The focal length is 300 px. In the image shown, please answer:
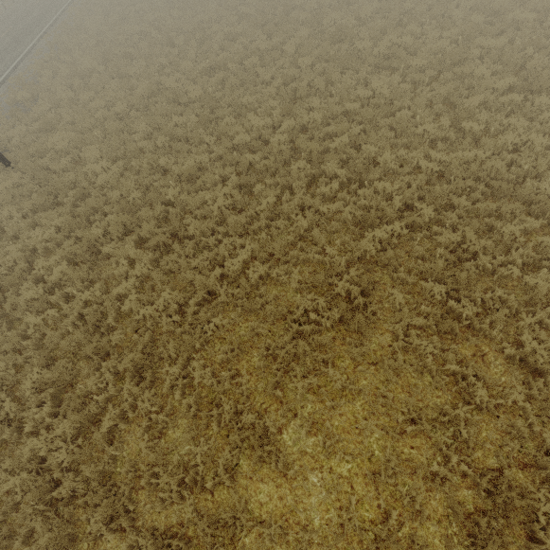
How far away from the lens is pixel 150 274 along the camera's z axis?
7.97 m

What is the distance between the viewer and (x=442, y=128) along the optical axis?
374 inches

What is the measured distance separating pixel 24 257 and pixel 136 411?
270 inches

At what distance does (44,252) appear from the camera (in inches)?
385

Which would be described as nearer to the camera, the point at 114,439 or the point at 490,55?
the point at 114,439

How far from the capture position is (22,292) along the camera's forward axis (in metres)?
8.64

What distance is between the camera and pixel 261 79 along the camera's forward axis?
13216 mm

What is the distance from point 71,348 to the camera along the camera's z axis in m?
7.27

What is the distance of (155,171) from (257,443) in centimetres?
950

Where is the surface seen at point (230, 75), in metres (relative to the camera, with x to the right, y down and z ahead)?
(-2.01, -9.03, 13.73)

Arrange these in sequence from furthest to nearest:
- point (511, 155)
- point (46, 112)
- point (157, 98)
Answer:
point (46, 112) → point (157, 98) → point (511, 155)

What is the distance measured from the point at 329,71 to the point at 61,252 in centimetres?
1143

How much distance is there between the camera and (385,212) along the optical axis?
777 cm

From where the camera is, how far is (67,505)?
18.9 ft

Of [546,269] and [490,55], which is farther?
[490,55]

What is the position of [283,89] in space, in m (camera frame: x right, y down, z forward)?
(0.33, -7.16, 11.70)

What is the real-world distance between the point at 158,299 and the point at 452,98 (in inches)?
445

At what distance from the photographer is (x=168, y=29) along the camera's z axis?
57.8ft

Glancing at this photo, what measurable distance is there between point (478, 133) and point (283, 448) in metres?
10.1

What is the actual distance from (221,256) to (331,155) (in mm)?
4623

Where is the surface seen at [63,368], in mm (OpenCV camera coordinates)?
(-4921, 2187, 7119)

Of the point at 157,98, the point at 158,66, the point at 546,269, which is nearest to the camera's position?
the point at 546,269

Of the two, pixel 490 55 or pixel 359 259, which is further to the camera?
pixel 490 55
